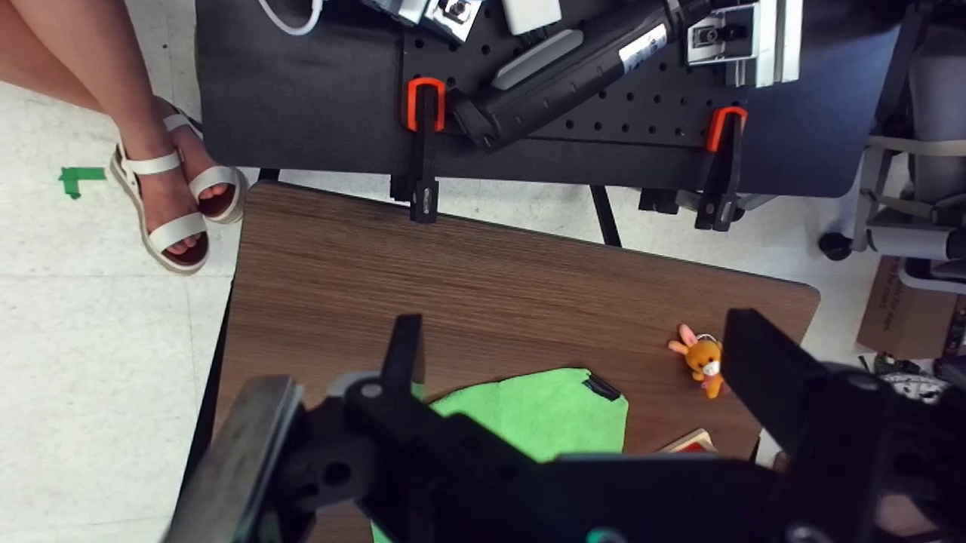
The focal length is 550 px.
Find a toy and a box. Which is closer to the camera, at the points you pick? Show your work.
Toy: pixel (699, 348), depth ≈ 62.6 cm
Box: pixel (914, 319), depth ≈ 147.8 cm
Depths: 62.6 < 147.8
Answer: toy
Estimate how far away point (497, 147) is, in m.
0.44
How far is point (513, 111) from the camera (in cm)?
42.8
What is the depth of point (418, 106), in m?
0.44
